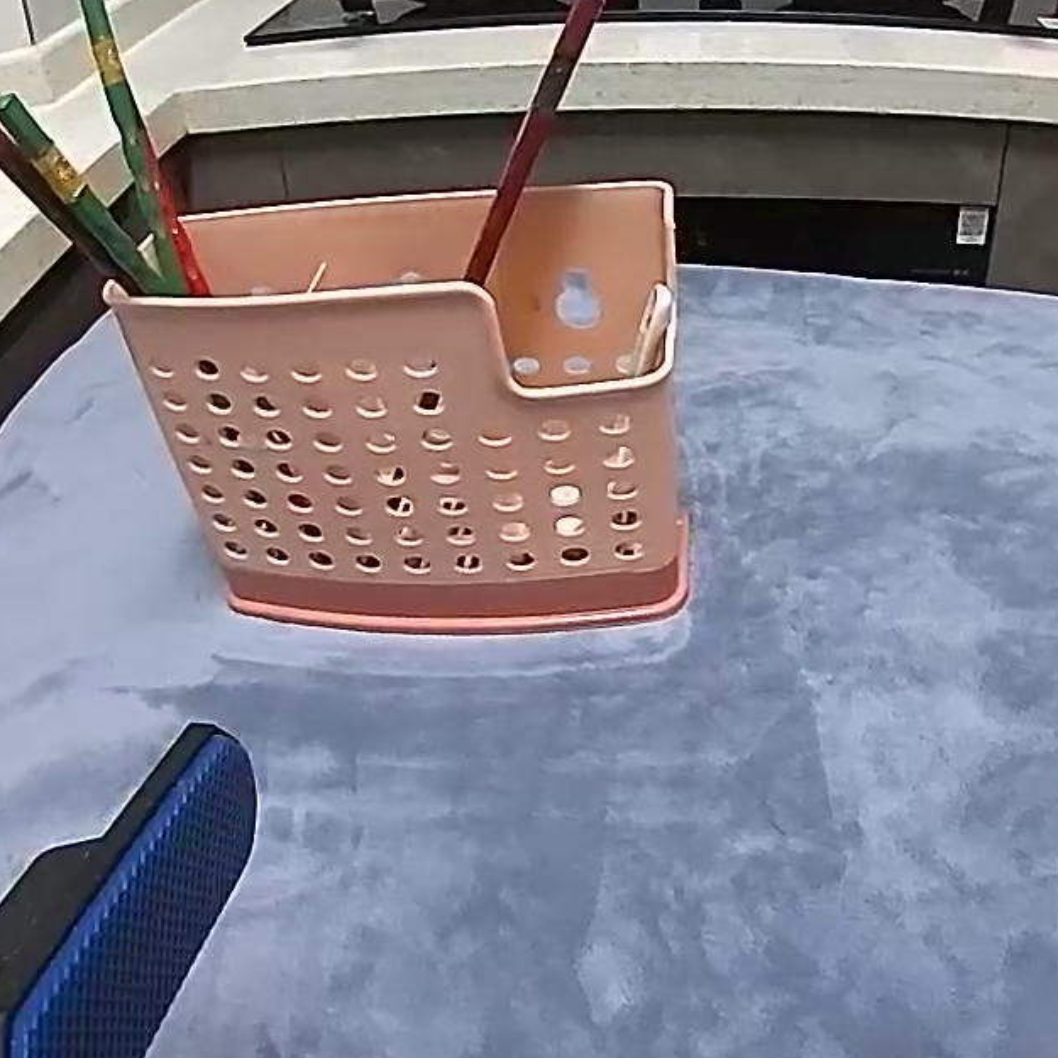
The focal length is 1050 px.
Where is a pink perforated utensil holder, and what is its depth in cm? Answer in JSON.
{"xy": [396, 446], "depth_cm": 33.0}
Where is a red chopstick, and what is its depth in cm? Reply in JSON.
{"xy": [584, 4], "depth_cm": 30.4}
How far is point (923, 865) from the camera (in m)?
0.29
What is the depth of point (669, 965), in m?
0.27
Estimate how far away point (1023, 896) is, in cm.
27.8
